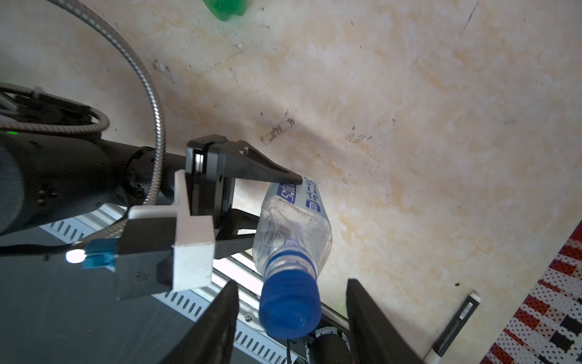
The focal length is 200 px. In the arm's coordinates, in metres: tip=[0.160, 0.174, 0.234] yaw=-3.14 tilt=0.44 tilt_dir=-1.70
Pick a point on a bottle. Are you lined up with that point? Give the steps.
Bottle: at (292, 245)
Going straight down, the gripper lands at: (293, 291)
Error right in the image: about 0.001 m
Error up in the image: about 0.012 m
Image right, in the arm's axes = (cos(yaw), sin(yaw)) = (cos(-3.14), sin(-3.14)) = (-1.000, -0.002)
Image up, in the arm's axes = (-sin(yaw), cos(yaw)) = (0.002, -1.000)
Move = error right * image right + error up * image up = 0.001 * (-1.000, -0.002) + 0.012 * (0.002, -1.000) = (-0.001, -0.012) m
New position = tip + move = (0.160, 0.174) + (-0.001, -0.012) = (0.159, 0.162) m
Length of the move = sqrt((-0.001)^2 + (-0.012)^2) = 0.012 m
Lined up (within 0.02 m)? 0.012 < 0.02, so yes
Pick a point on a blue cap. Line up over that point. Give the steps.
Blue cap: at (289, 308)
Going straight down, the gripper lands at: (293, 291)
Error right in the image: about -0.002 m
Error up in the image: about -0.005 m
Image right, in the arm's axes = (cos(yaw), sin(yaw)) = (cos(-3.14), sin(-3.14)) = (-1.000, -0.002)
Image up, in the arm's axes = (-sin(yaw), cos(yaw)) = (0.002, -1.000)
Move = error right * image right + error up * image up = -0.002 * (-1.000, -0.002) + (-0.005) * (0.002, -1.000) = (0.002, 0.005) m
New position = tip + move = (0.160, 0.174) + (0.002, 0.005) = (0.162, 0.179) m
Length of the move = sqrt(0.002^2 + 0.005^2) = 0.005 m
Lined up before moving (within 0.02 m)? 0.005 < 0.02, so yes
